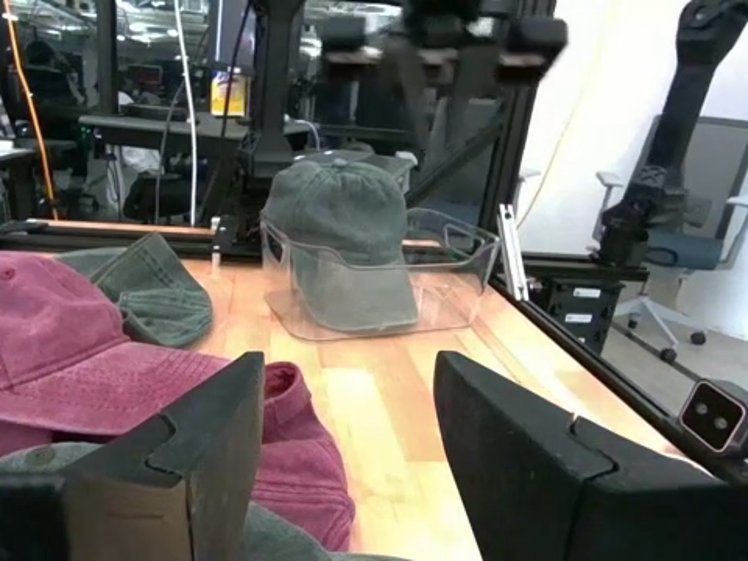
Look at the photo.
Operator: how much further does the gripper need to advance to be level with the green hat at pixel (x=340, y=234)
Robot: It's 441 millimetres.
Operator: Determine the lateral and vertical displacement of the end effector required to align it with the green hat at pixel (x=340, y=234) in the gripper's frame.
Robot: Move 23 millimetres to the right and 79 millimetres down.
